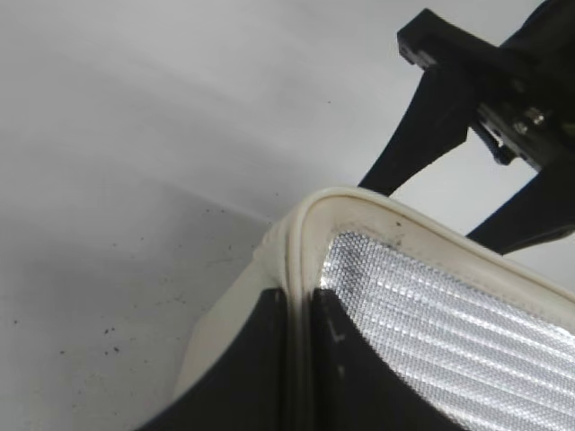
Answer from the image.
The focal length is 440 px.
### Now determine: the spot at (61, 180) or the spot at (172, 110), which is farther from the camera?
The spot at (172, 110).

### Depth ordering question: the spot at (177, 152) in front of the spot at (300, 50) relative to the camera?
Yep.

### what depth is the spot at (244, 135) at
~32.0cm.

